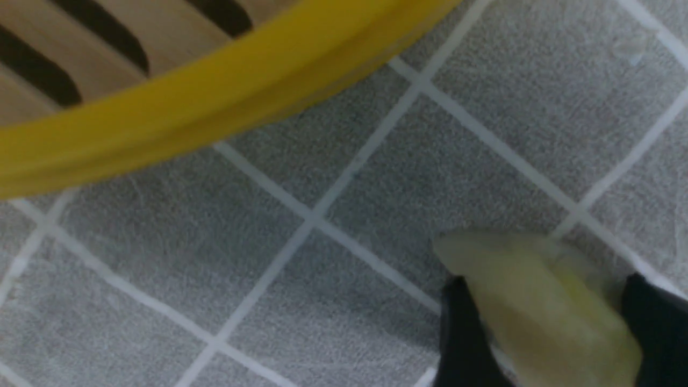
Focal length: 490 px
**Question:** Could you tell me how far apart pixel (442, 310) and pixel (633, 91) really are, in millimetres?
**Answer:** I'd say 74 millimetres.

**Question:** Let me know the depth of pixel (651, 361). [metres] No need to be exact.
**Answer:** The depth is 0.10 metres.

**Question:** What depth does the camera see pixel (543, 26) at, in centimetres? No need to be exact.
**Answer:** Roughly 12 centimetres from the viewpoint.

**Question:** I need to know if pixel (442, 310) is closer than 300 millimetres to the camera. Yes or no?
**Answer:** Yes

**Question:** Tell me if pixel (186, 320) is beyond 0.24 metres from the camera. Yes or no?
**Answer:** No

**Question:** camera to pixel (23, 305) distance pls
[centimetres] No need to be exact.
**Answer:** Pixel (23, 305) sits about 13 centimetres away.

